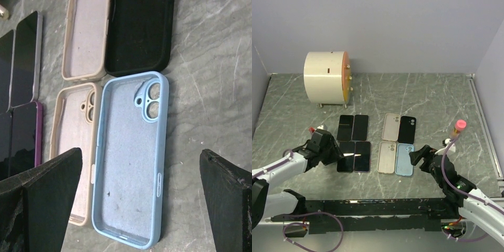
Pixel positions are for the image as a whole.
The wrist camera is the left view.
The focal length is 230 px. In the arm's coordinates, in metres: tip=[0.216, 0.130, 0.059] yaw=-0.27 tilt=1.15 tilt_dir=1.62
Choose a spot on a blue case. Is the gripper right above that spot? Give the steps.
Blue case: pixel (130, 157)
Going straight down, the gripper lands at: (178, 156)
Offset right in the image ≈ -0.049 m
Offset up in the image ≈ 0.000 m
Image right, in the arm's axes = (cos(yaw), sin(yaw)) = (cos(-0.27), sin(-0.27)) = (0.964, -0.267)
Image up, in the arm's axes = (-sin(yaw), cos(yaw)) = (0.267, 0.964)
Move = offset right × image right + offset up × image up = -0.049 × (0.964, -0.267) + 0.000 × (0.267, 0.964) = (-0.047, 0.013) m
Target = tip + move = (0.216, 0.130) + (-0.047, 0.013) = (0.169, 0.143) m
Distance to move = √((-0.047)² + 0.013²) = 0.049 m
Lined up (within 0.02 m)? 0.049 ≥ 0.02, so no
